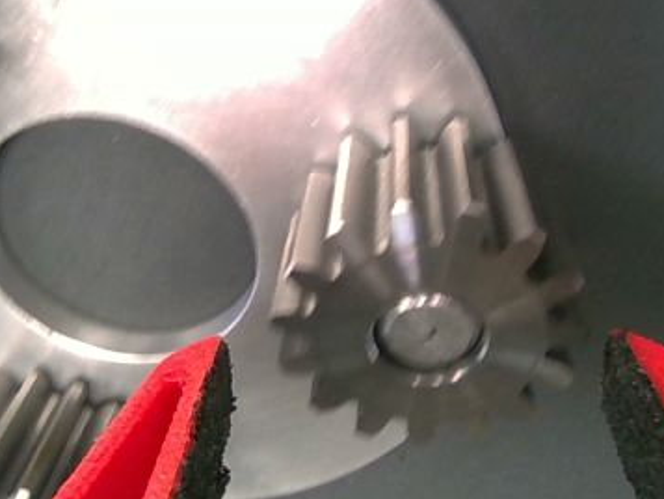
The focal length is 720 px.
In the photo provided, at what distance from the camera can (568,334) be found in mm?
94

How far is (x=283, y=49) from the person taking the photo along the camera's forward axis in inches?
4.01

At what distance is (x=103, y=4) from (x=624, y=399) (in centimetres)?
8.8

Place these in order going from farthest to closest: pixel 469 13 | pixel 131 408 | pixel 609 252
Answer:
pixel 609 252, pixel 469 13, pixel 131 408

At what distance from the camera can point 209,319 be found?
0.139 metres

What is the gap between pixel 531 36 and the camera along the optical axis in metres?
0.105

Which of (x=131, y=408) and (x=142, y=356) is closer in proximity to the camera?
(x=131, y=408)

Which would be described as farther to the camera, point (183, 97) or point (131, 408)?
point (183, 97)

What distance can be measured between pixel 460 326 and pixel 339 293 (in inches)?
0.65

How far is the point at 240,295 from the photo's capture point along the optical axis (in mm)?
134

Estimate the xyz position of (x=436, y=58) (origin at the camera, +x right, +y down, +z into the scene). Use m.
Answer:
(0.015, -0.027, 0.101)

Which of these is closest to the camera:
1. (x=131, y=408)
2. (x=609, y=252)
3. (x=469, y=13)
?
(x=131, y=408)

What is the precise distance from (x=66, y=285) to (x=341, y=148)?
63 millimetres

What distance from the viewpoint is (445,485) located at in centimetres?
16.2

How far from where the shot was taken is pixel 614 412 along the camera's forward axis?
9.6 centimetres

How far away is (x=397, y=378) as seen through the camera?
10.0 cm

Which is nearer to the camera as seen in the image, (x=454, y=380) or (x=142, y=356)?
(x=454, y=380)

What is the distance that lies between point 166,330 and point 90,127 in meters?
0.043

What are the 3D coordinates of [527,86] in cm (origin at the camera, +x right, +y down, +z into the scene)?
(3.0, -2.5, 10.9)

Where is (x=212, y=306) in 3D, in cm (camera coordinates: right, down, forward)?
(-2.2, 1.0, 13.7)

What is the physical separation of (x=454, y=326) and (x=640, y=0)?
0.055m

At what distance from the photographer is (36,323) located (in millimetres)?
135

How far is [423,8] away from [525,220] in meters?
0.033
